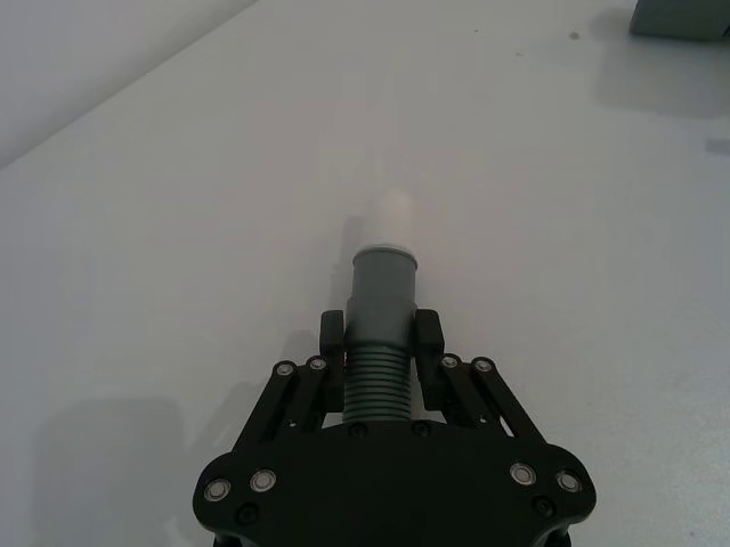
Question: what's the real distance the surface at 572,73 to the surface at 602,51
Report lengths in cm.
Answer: 2.6

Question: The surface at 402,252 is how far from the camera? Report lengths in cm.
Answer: 17.0

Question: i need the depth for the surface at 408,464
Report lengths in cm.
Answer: 9.7

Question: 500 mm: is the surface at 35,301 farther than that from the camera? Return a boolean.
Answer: false

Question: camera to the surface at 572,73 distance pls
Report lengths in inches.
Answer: 9.2

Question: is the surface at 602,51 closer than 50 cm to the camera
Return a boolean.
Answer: true

